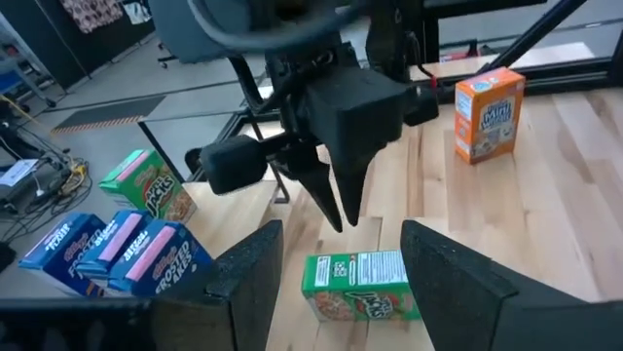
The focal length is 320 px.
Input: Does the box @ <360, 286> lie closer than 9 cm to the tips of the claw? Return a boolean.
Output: False
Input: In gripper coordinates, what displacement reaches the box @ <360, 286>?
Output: Right by 3.4 cm, down by 14.7 cm, forward by 15.5 cm
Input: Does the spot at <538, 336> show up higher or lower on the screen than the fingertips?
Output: Lower
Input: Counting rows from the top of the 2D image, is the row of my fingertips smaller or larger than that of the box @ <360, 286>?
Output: Smaller
